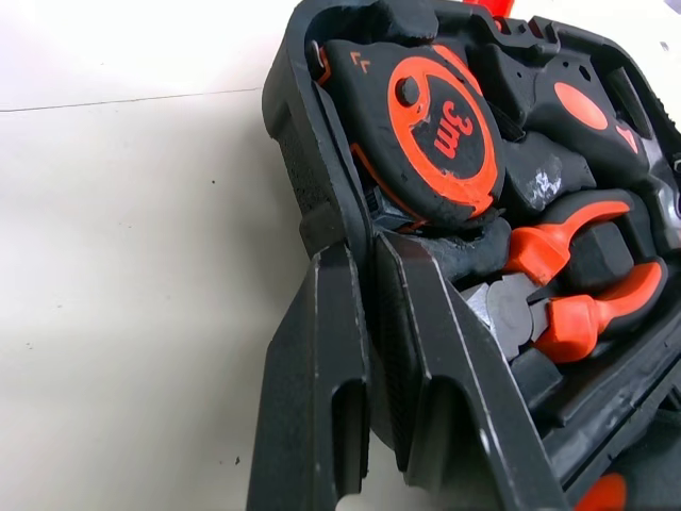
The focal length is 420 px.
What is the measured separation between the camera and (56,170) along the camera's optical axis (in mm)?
120

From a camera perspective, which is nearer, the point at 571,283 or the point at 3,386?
the point at 3,386

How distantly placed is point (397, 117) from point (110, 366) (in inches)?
3.75

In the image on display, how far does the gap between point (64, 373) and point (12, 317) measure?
19 millimetres

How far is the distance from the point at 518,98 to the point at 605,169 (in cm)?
5.4

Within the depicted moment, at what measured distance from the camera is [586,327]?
0.416 feet

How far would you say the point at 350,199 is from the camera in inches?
3.85

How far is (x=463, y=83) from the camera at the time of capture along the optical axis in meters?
0.128

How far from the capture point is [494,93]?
0.150 metres

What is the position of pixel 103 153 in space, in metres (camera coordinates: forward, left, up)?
(0.127, 0.073, 0.031)

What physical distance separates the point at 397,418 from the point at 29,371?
0.282 feet

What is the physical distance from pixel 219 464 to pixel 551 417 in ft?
0.281

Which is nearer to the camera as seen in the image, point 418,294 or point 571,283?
point 418,294

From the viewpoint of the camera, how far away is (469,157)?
12.0 centimetres

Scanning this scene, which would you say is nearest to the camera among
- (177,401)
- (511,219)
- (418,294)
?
(418,294)

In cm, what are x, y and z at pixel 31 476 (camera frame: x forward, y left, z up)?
(8.7, 6.6, -4.7)

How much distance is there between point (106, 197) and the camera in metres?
0.121

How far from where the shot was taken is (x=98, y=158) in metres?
0.126

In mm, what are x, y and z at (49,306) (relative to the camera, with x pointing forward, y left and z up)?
(103, 73, -13)

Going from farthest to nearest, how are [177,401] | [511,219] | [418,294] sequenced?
1. [511,219]
2. [177,401]
3. [418,294]

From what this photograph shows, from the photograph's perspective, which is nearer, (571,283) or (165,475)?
(165,475)

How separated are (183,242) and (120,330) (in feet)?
0.097

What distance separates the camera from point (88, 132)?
0.129 m
